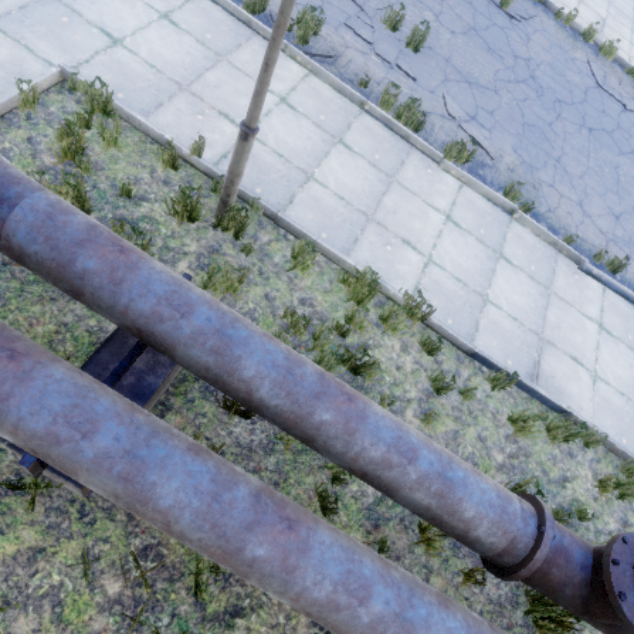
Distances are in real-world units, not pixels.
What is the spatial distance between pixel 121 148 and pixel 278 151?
80.6 inches

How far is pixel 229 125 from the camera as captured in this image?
620 centimetres

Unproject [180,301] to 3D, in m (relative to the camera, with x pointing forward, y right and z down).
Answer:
(3.26, -0.98, -0.10)

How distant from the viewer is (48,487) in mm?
3404

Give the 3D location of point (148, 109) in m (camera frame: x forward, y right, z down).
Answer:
(5.78, -2.10, -2.54)

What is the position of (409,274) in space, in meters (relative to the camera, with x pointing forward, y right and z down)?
(6.19, 1.23, -0.55)

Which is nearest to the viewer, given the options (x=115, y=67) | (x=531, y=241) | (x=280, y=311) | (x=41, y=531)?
(x=41, y=531)

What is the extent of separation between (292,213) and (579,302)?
485 centimetres

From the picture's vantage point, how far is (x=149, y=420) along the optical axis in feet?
9.35

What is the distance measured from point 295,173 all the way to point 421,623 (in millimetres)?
5283

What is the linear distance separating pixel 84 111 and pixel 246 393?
3.91 m

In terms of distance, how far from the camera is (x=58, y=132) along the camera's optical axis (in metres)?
4.95

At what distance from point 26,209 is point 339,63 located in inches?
250

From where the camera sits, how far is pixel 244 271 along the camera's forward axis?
4.76m

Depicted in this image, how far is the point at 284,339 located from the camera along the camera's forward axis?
4.64 metres

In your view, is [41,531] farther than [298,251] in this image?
No

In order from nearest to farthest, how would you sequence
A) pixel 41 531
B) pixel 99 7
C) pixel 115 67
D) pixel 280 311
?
pixel 41 531, pixel 280 311, pixel 115 67, pixel 99 7

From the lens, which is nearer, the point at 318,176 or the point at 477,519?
the point at 477,519

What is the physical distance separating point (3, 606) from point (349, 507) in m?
2.87

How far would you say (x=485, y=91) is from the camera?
9459 mm

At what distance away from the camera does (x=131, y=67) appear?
19.7 feet

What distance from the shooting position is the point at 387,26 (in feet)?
29.6

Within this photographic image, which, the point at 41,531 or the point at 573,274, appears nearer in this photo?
the point at 41,531
